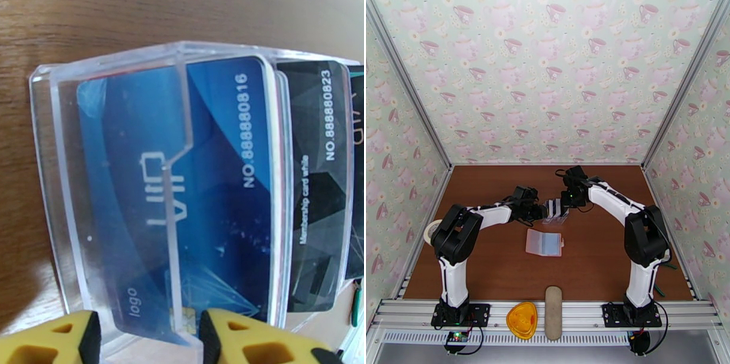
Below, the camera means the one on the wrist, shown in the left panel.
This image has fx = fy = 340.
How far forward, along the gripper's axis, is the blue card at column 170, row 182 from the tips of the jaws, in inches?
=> approx. 0.4 inches
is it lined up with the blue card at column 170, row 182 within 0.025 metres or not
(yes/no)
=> no
